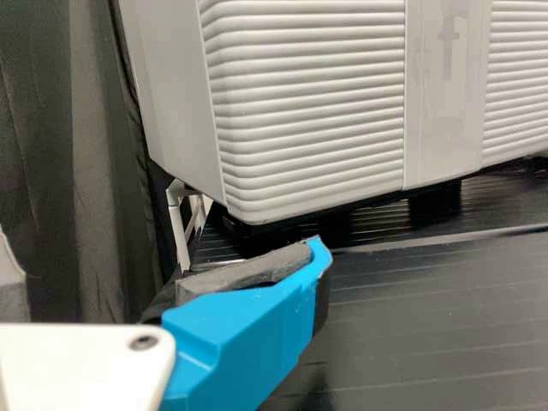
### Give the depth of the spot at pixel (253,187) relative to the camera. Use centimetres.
Roughly 25.3 cm.

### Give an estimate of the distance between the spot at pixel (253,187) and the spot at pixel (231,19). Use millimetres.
Straight line: 101 mm.

